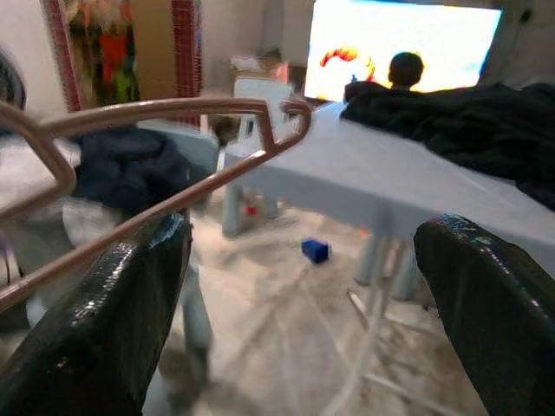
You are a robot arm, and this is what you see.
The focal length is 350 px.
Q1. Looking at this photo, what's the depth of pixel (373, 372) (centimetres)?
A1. That's 98.8 centimetres.

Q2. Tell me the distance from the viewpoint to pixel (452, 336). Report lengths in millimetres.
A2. I'd estimate 85 millimetres.

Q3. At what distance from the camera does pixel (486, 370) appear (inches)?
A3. Roughly 2.9 inches.

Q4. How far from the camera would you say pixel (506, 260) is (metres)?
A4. I'd say 0.071 metres.

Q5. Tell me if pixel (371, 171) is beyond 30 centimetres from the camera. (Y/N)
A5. Y

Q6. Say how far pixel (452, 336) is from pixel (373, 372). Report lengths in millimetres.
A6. Approximately 1032 millimetres.

